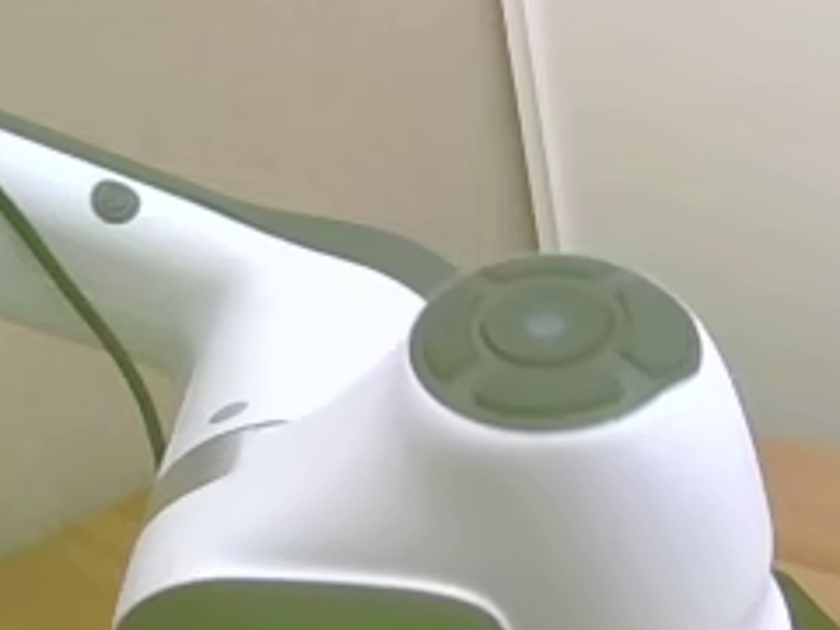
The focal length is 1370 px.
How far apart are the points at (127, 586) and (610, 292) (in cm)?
14.6
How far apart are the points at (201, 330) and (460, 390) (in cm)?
14.4
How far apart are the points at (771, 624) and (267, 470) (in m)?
0.147
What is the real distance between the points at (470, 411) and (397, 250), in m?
0.138
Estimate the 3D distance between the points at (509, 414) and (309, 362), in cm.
10.2
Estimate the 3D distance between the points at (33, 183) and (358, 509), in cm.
14.8
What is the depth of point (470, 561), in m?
0.332
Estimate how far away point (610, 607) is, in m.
0.336
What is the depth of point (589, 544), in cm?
32.6
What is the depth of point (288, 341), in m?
0.401
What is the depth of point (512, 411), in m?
0.313
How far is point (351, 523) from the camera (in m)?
0.332
